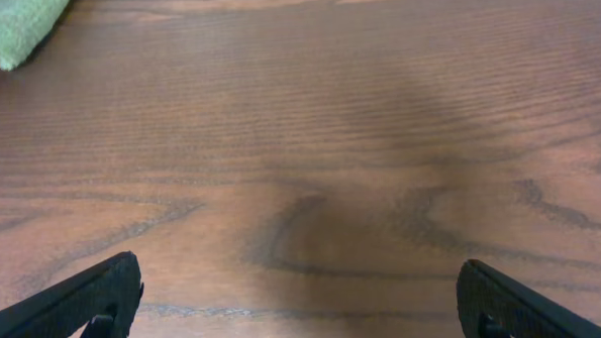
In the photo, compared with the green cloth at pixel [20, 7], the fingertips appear lower.
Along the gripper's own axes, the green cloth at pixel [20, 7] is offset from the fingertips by 23.3 centimetres to the left, 7.7 centimetres up and 22.8 centimetres forward.
